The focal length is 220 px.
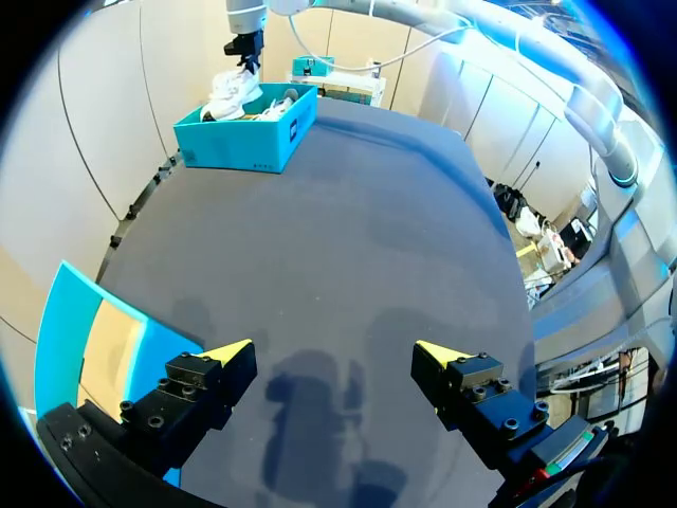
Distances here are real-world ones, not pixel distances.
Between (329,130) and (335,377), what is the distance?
2.273 ft

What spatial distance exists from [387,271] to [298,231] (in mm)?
177

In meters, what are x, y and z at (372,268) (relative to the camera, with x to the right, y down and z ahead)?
(0.064, 0.015, 0.384)

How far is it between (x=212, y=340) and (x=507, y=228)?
0.75 metres

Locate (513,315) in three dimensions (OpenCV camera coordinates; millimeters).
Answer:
(383, 122, 360)

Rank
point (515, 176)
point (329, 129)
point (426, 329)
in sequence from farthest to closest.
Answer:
point (515, 176) > point (329, 129) > point (426, 329)

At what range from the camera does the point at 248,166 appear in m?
0.48

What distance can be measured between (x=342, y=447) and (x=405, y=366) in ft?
0.50

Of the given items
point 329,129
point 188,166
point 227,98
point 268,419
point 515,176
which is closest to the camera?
point 268,419

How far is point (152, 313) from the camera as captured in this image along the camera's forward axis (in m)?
0.28

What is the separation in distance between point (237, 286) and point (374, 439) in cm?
31.5

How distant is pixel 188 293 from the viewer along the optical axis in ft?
1.03

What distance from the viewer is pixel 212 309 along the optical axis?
1.012ft

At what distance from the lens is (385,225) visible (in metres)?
0.44

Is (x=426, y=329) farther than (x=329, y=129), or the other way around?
(x=329, y=129)

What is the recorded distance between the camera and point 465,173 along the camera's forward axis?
2.059 ft

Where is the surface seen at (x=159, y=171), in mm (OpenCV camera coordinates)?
(-1676, -830, 1507)

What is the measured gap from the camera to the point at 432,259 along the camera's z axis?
409 mm

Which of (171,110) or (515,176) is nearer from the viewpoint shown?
(171,110)

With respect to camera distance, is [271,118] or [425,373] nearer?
[425,373]

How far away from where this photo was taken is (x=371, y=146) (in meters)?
0.62

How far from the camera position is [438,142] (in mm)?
729

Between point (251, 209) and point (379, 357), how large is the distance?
36.3 cm
